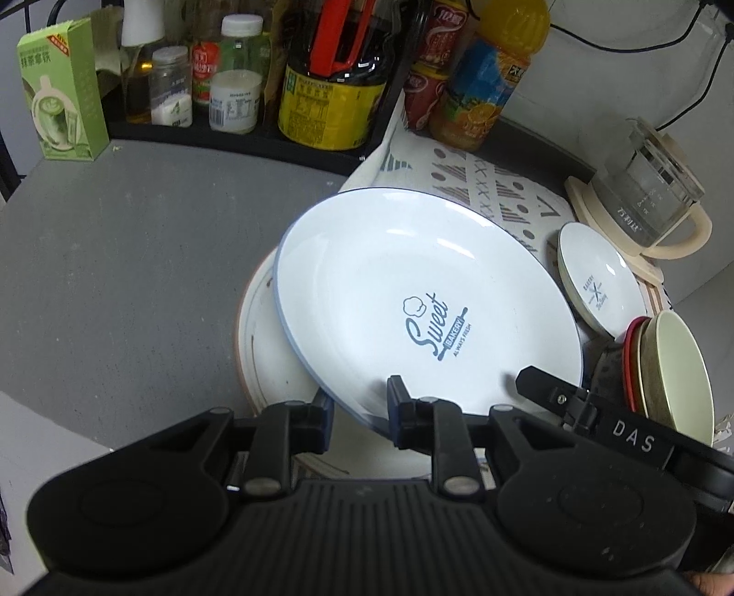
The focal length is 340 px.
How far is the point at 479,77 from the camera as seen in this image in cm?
33.6

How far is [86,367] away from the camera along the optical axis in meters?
0.19

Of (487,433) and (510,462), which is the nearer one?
(510,462)

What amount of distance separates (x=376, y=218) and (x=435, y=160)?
0.23 metres

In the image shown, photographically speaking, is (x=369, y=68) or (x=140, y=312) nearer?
(x=140, y=312)

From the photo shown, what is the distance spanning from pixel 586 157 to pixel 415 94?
1.189 ft

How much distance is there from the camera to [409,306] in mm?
217

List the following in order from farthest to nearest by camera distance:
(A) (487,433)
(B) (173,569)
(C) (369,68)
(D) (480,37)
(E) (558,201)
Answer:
(E) (558,201)
(D) (480,37)
(C) (369,68)
(A) (487,433)
(B) (173,569)

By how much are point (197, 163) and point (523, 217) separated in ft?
1.31

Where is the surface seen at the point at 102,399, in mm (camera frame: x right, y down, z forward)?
(-187, 68, 186)

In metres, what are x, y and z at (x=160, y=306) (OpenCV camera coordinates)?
(-0.157, 0.001, 0.231)

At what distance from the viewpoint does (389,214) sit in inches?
9.30

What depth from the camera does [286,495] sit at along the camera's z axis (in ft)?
0.19

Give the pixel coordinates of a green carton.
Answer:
(59,87)

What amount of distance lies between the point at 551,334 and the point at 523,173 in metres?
0.35

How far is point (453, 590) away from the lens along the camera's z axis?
35mm

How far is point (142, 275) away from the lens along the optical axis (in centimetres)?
23.7

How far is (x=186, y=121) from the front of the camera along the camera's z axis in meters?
0.31
